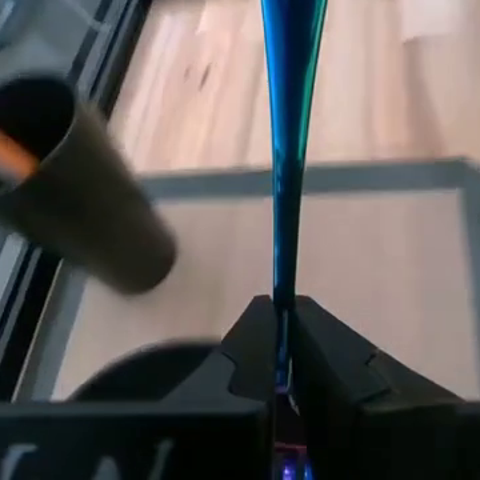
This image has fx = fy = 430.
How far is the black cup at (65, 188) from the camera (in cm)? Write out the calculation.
True span ≈ 6.4 cm
Edge pixels: (34, 241), (103, 127)
Span in pixels = √((103 − 34)² + (241 − 127)²) = 133 px
Depth = focal length × true span ÷ span in pixels = 430 × 6.4 ÷ 133 = 20.7 cm
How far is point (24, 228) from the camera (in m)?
0.199
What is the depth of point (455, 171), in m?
0.270
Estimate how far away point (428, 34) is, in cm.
32.9
